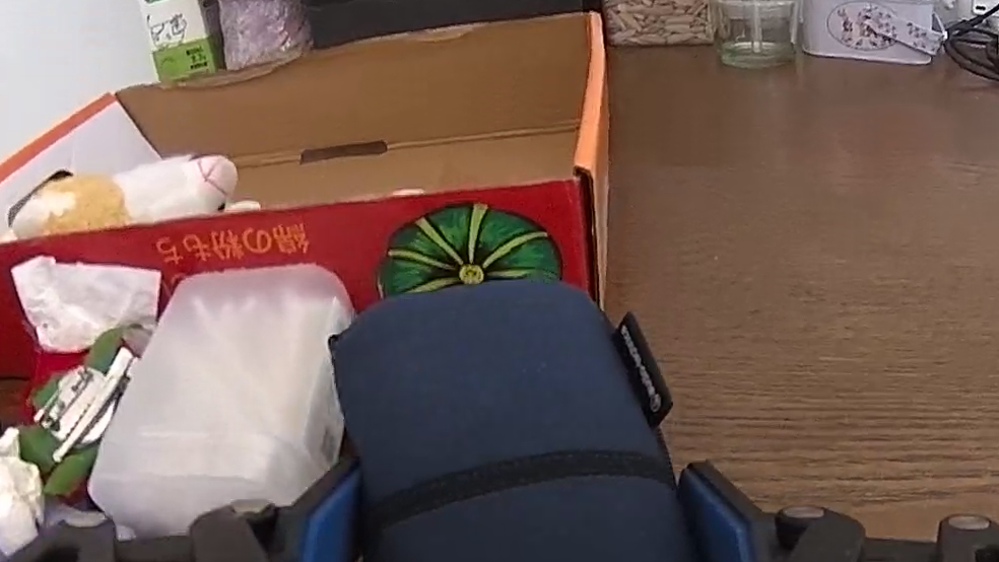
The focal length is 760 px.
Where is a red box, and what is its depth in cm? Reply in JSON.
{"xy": [333, 235], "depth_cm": 22.9}
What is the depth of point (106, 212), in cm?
28.1
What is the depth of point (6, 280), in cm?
25.4
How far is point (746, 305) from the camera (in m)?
0.275
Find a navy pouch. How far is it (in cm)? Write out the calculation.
Position in the image: (518, 435)
Edge pixels: (360, 512), (674, 479)
Apparent span = √((674 − 360)² + (512 − 479)²) = 316 px
Physical span ≈ 5.2 cm
Distance from the camera = focal length × physical span ÷ apparent span = 760 × 5.2 ÷ 316 = 12.5 cm
